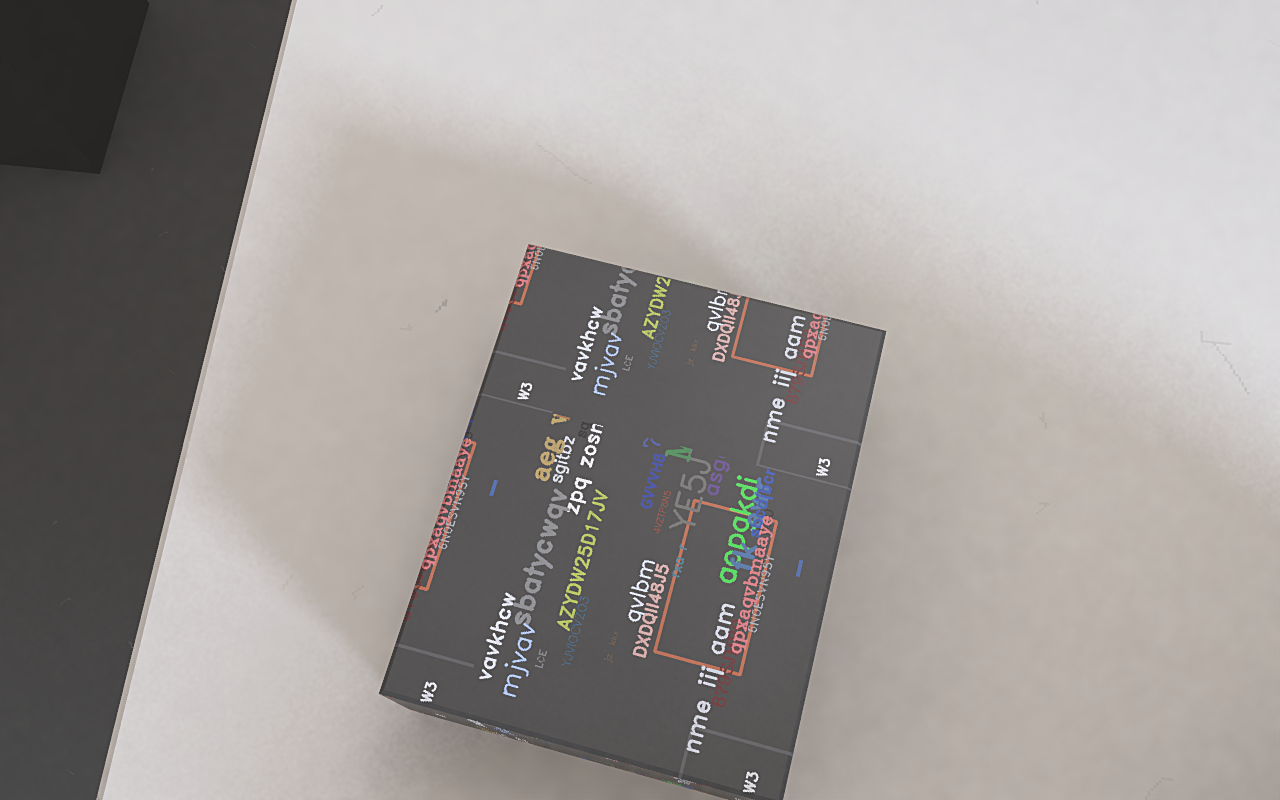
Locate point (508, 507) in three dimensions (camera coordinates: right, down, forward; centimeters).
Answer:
(-2.2, 1.8, 20.7)

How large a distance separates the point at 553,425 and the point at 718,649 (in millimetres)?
47

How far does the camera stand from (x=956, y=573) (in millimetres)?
234

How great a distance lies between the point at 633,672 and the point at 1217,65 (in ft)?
0.621

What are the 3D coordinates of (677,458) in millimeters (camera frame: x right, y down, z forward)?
(6, 10, 210)

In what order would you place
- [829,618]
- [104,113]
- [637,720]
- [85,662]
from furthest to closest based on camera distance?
[104,113] → [85,662] → [829,618] → [637,720]

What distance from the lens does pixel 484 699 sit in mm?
197

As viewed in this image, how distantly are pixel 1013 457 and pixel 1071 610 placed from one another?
3.1 cm

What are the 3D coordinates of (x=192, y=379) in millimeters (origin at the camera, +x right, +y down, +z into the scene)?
(-460, -21, 1260)

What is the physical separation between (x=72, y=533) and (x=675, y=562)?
1.156 meters

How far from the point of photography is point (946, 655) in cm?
22.9

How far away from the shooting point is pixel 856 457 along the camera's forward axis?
0.691 feet

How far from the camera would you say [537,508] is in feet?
0.680

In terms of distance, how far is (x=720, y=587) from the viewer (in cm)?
20.3

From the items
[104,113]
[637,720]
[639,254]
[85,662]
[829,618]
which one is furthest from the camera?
[104,113]

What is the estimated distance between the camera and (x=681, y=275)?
10.04 inches

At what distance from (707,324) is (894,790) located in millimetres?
90

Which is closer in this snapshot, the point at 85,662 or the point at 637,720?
the point at 637,720

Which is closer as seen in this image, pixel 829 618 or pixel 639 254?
pixel 829 618

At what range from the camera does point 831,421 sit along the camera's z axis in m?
0.212

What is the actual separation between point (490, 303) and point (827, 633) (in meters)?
0.095

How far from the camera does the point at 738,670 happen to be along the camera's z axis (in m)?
0.198

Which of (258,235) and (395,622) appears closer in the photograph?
(395,622)
